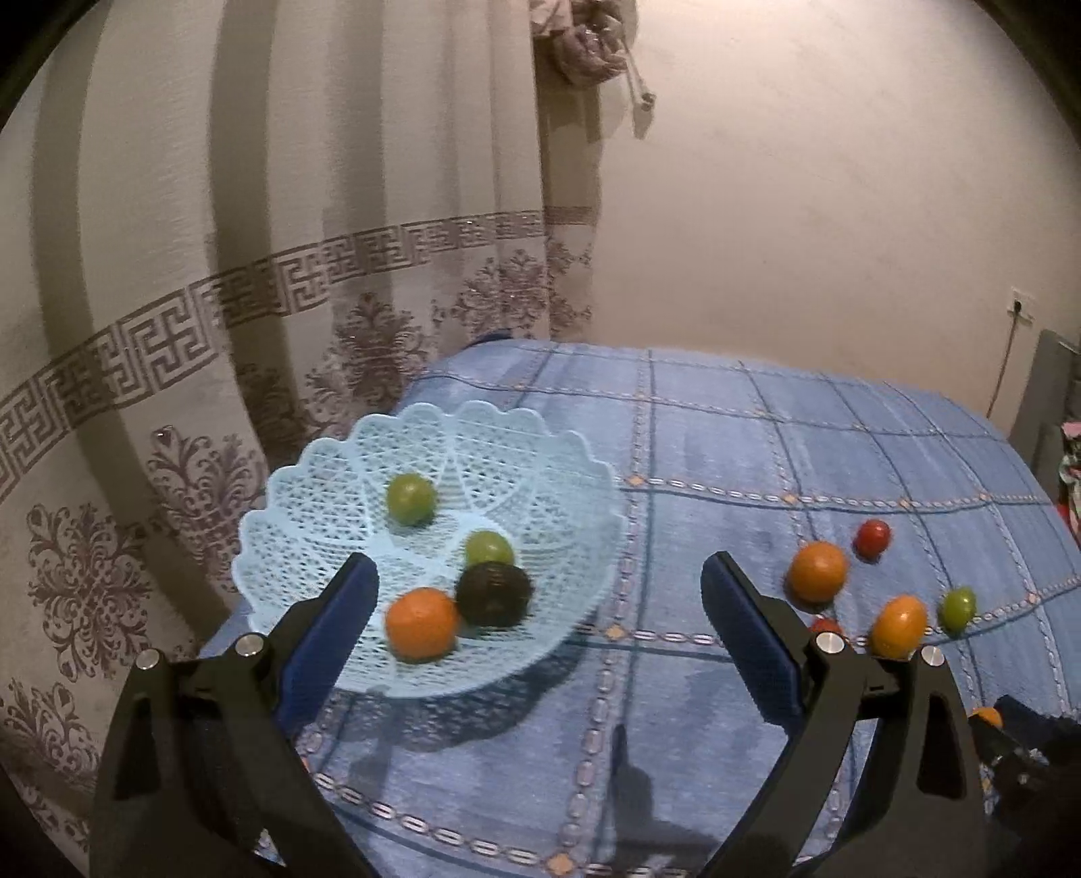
Input: In this image, is the dark round fruit at pixel [493, 592] narrower than 20 millimetres?
Output: no
Input: Identify whichever of the dark round fruit at pixel [493, 592] and the pale blue lattice basket lies farther from the camera. Tell me briefly.
Output: The pale blue lattice basket is further.
Input: Find the depth of the orange fruit at pixel [422, 620]. Tell me briefly.
Output: 176 millimetres, roughly.
